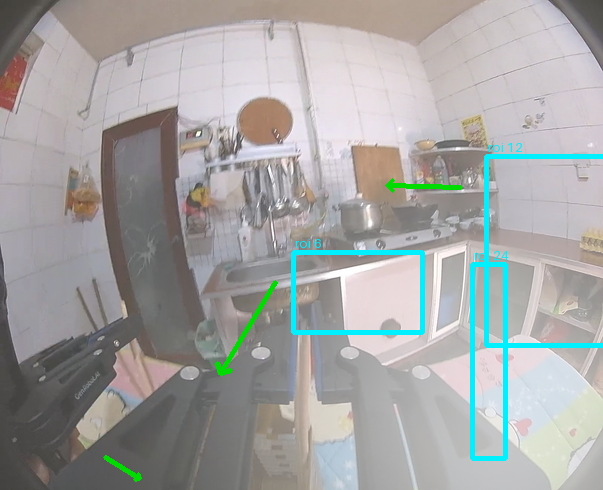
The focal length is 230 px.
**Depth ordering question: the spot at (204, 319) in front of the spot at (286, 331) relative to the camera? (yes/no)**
No

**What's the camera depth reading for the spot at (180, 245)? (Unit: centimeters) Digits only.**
138

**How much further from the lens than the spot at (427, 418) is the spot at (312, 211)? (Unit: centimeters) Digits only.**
145

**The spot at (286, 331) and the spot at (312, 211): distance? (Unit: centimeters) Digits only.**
143

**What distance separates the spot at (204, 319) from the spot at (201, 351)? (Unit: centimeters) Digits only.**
40

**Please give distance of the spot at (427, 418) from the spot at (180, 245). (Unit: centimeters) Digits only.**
157

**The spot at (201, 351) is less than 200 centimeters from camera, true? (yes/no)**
Yes

